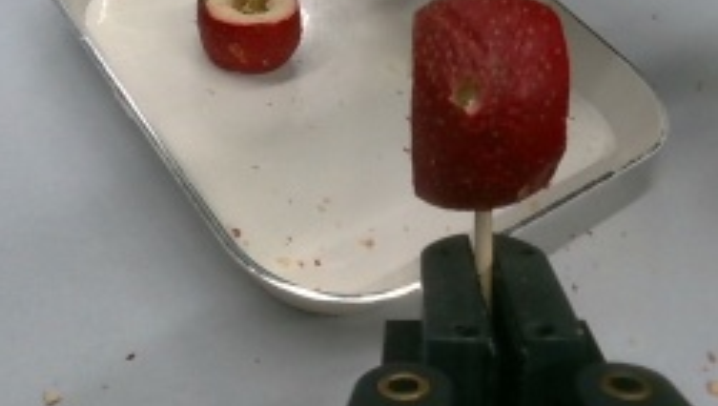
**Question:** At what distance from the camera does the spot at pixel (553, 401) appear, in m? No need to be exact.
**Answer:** 0.07m

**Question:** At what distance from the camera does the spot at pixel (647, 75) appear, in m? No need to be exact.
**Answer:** 0.24m

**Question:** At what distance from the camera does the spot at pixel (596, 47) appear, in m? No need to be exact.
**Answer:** 0.21m

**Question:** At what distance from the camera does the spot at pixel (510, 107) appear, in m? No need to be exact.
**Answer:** 0.07m

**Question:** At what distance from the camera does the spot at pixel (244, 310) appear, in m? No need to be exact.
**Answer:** 0.14m

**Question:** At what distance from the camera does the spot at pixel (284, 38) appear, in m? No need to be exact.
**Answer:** 0.18m

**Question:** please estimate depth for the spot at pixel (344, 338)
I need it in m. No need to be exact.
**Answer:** 0.14m

